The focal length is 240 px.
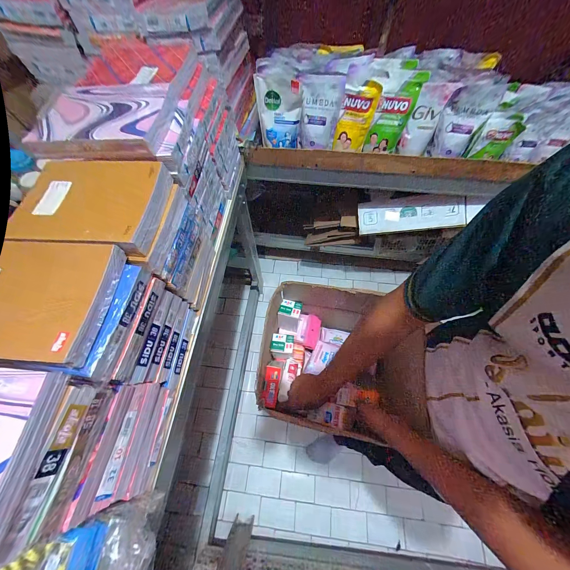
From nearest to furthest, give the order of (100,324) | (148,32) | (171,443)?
1. (100,324)
2. (148,32)
3. (171,443)

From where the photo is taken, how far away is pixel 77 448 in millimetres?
294

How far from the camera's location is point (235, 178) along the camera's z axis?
72.2 centimetres

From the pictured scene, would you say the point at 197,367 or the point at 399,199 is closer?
the point at 399,199

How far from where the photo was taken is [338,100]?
663 mm

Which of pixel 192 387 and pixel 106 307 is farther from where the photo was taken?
pixel 192 387

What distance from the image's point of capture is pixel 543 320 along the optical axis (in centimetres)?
22.2

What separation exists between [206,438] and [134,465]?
872 mm

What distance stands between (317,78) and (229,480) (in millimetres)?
1495

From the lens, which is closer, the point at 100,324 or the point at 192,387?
the point at 100,324

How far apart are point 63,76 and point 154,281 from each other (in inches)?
29.59

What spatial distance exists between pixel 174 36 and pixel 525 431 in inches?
37.47

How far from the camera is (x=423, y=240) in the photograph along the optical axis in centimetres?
111.7

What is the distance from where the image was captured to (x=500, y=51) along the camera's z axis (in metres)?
0.716

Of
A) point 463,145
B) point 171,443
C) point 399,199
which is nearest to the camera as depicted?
point 463,145

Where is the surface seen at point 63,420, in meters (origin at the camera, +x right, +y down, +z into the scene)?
(-0.251, 0.153, 0.274)

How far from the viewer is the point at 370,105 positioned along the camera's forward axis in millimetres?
657

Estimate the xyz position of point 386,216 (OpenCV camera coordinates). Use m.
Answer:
(0.394, -0.264, 0.938)

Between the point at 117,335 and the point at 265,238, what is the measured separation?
39.99 inches

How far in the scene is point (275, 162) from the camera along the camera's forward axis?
0.813 meters

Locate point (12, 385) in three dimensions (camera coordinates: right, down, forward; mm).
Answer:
(-287, 106, 255)

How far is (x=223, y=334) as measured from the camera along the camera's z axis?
1.327 m

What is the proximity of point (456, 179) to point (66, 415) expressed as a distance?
1069 millimetres
